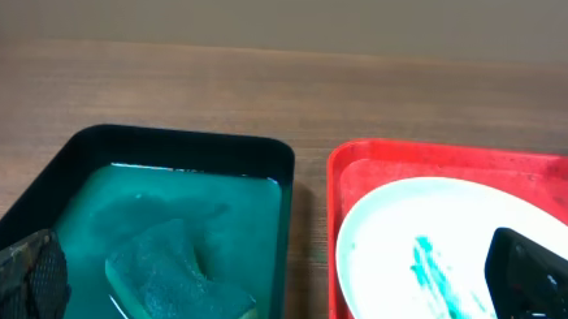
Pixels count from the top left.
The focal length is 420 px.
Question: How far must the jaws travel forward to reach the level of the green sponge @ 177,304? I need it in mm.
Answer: 91 mm

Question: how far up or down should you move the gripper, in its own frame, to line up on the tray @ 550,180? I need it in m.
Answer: down 0.160 m

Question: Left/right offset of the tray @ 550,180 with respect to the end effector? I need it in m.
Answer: right 0.250 m

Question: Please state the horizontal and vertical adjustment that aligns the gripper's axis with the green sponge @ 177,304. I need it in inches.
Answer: left 2.2 in; down 5.2 in

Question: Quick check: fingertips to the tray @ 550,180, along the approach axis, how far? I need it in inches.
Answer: 9.6 in

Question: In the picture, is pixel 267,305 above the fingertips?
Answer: no

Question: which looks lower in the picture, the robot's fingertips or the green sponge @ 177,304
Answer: the green sponge @ 177,304

